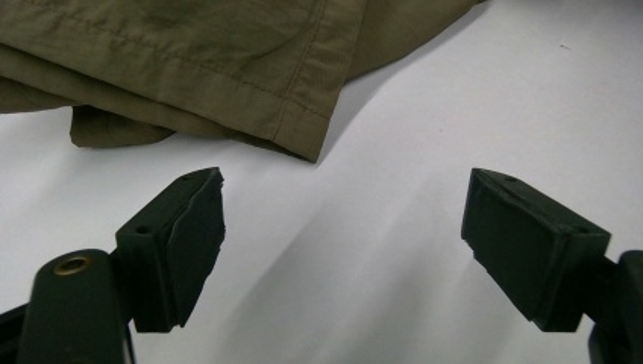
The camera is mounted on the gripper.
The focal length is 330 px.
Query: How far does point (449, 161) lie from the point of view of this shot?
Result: 6.1 inches
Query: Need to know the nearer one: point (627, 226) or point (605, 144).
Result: point (627, 226)
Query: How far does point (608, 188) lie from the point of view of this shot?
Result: 5.6 inches
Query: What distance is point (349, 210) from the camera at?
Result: 5.7 inches
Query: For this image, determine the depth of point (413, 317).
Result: 4.8 inches
